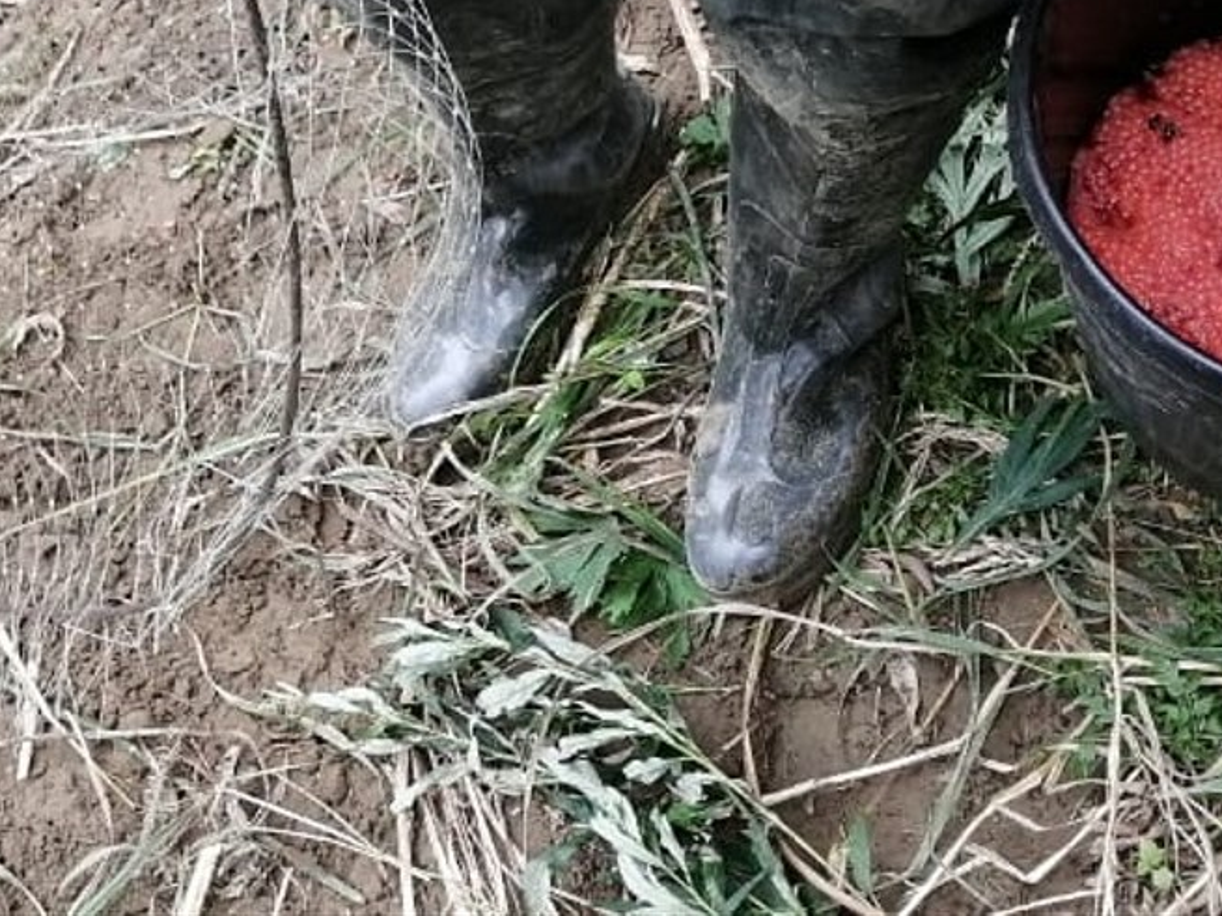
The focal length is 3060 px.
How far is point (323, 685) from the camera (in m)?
1.62
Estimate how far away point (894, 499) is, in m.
1.62
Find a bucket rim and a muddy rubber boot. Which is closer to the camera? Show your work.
Bucket rim: at (1200, 357), depth ~ 120.1 cm
Muddy rubber boot: at (808, 323), depth ~ 155.6 cm
Comparison: 120.1 < 155.6
Closer to the camera: bucket rim
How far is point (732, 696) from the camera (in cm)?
158.1
